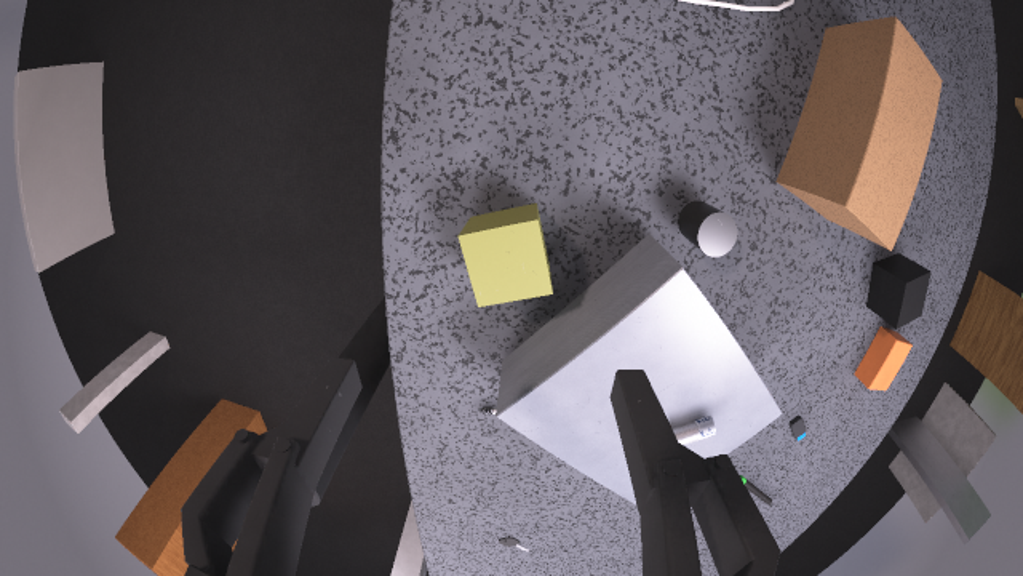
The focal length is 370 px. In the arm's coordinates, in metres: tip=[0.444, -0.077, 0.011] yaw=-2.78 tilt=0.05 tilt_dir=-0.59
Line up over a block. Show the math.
Block: at (505, 255)
Spot straight below the gripper: (503, 271)
Error right in the picture ~ 0.001 m
Error up in the picture ~ 0.009 m
Picture right, in the arm's axes = (cos(yaw), sin(yaw)) = (cos(-2.78), sin(-2.78)) = (-0.935, -0.354)
Picture up, in the arm's axes = (-sin(yaw), cos(yaw)) = (0.354, -0.935)
Move = error right * picture right + error up * picture up = 0.001 * (-0.935, -0.354) + 0.009 * (0.354, -0.935) = (0.002, -0.009) m
Goal = tip + move = (0.444, -0.077) + (0.002, -0.009) = (0.446, -0.086) m
Length of the move = sqrt(0.002**2 + (-0.009)**2) = 0.009 m
Already lined up (within 0.02 m)? 0.009 < 0.02, so yes
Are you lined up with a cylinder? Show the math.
Cylinder: at (707, 228)
Spot straight below the gripper: (503, 271)
Error right in the picture ~ 0.122 m
Error up in the picture ~ 0.030 m
Picture right, in the arm's axes = (cos(yaw), sin(yaw)) = (cos(-2.78), sin(-2.78)) = (-0.935, -0.354)
Picture up, in the arm's axes = (-sin(yaw), cos(yaw)) = (0.354, -0.935)
Move = error right * picture right + error up * picture up = 0.122 * (-0.935, -0.354) + 0.030 * (0.354, -0.935) = (-0.103, -0.071) m
Goal = tip + move = (0.444, -0.077) + (-0.103, -0.071) = (0.341, -0.148) m
Length of the move = sqrt((-0.103)**2 + (-0.071)**2) = 0.125 m
Lined up (within 0.02 m)? 0.125 >= 0.02, so no
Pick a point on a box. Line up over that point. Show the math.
Box: at (632, 333)
Spot straight below the gripper: (503, 271)
Error right in the picture ~ 0.073 m
Error up in the picture ~ -0.027 m
Picture right, in the arm's axes = (cos(yaw), sin(yaw)) = (cos(-2.78), sin(-2.78)) = (-0.935, -0.354)
Picture up, in the arm's axes = (-sin(yaw), cos(yaw)) = (0.354, -0.935)
Move = error right * picture right + error up * picture up = 0.073 * (-0.935, -0.354) + (-0.027) * (0.354, -0.935) = (-0.078, -0.001) m
Goal = tip + move = (0.444, -0.077) + (-0.078, -0.001) = (0.366, -0.078) m
Length of the move = sqrt((-0.078)**2 + (-0.001)**2) = 0.078 m
Already lined up (within 0.02 m)? 0.078 >= 0.02, so no
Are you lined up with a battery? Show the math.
Battery: at (696, 431)
Spot straight below the gripper: (503, 271)
Error right in the picture ~ 0.131 m
Error up in the picture ~ -0.097 m
Picture right, in the arm's axes = (cos(yaw), sin(yaw)) = (cos(-2.78), sin(-2.78)) = (-0.935, -0.354)
Picture up, in the arm's axes = (-sin(yaw), cos(yaw)) = (0.354, -0.935)
Move = error right * picture right + error up * picture up = 0.131 * (-0.935, -0.354) + (-0.097) * (0.354, -0.935) = (-0.157, 0.044) m
Goal = tip + move = (0.444, -0.077) + (-0.157, 0.044) = (0.287, -0.033) m
Length of the move = sqrt((-0.157)**2 + 0.044**2) = 0.163 m
Lined up (within 0.02 m)? 0.163 >= 0.02, so no
